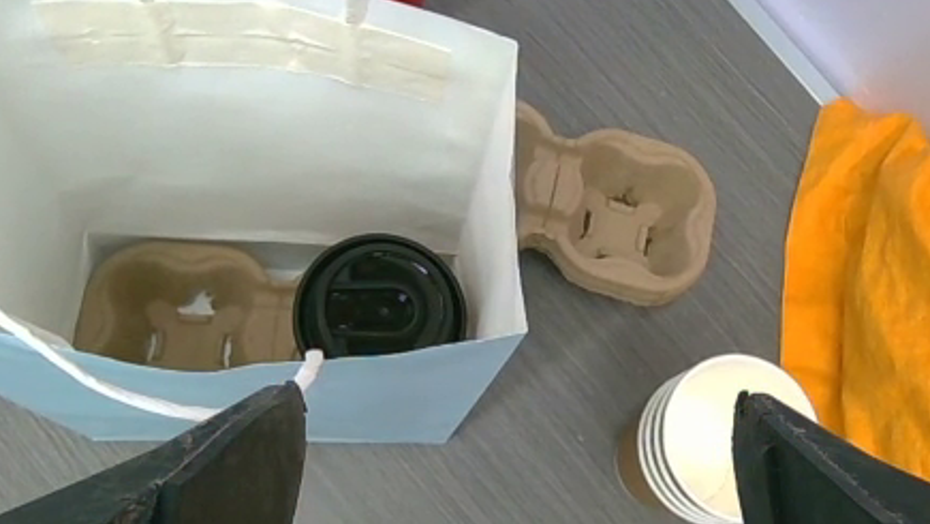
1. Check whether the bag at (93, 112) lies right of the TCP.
no
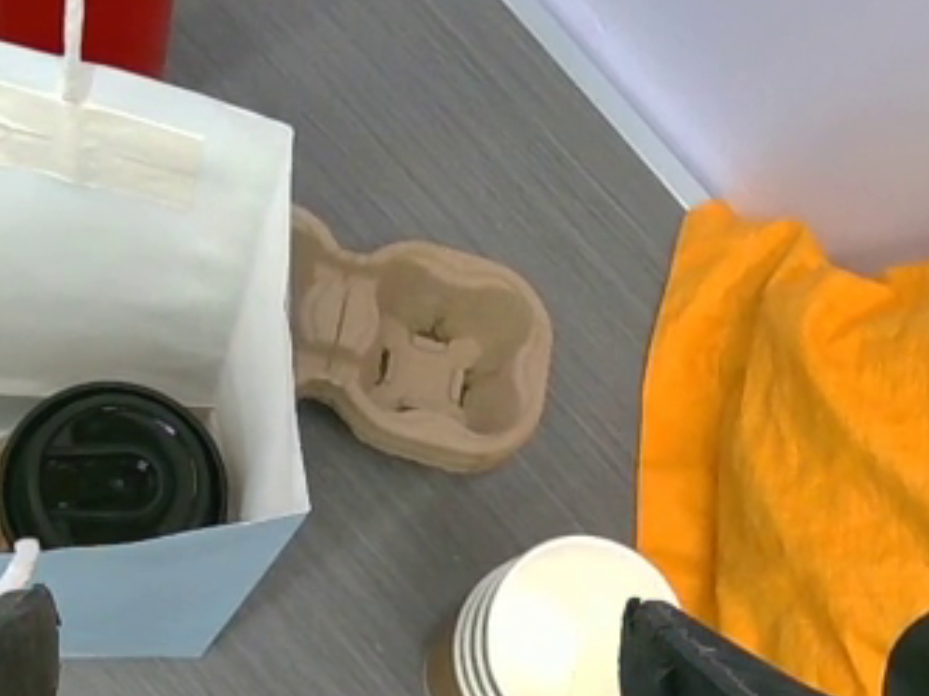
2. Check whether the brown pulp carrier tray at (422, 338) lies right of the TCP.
yes
